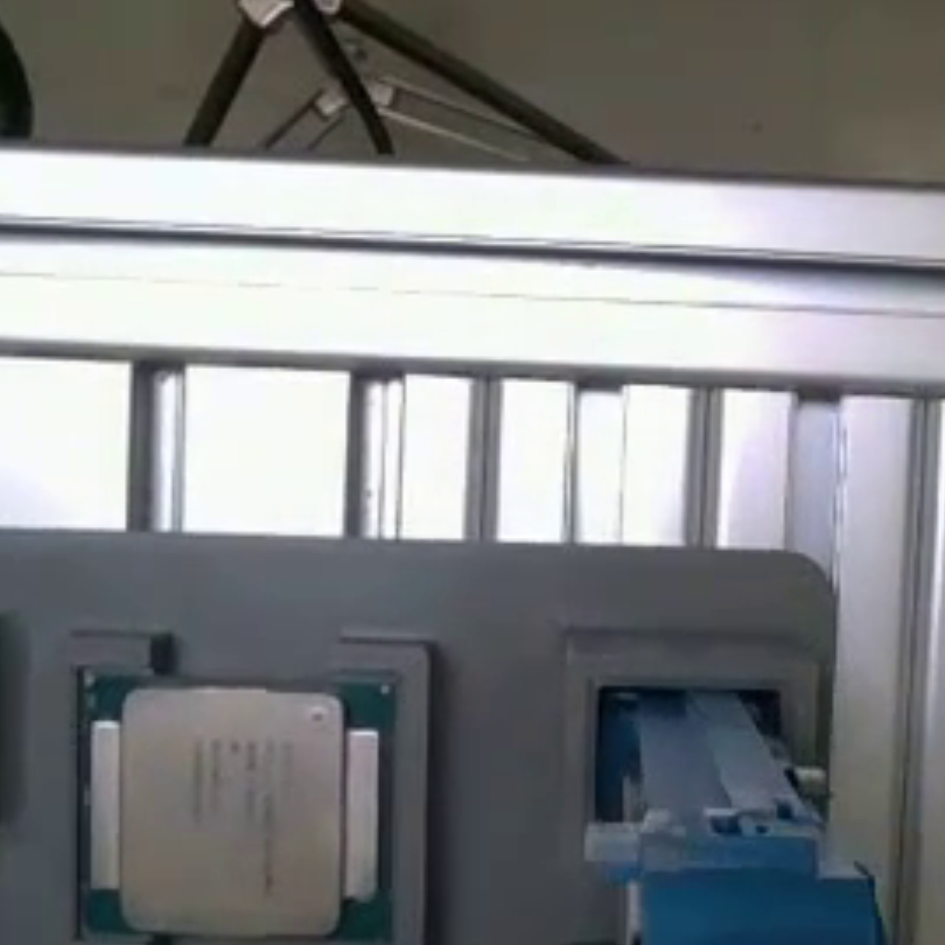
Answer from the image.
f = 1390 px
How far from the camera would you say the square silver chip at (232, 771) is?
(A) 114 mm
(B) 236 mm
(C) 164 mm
(B) 236 mm
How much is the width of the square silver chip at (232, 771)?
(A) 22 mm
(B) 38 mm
(B) 38 mm
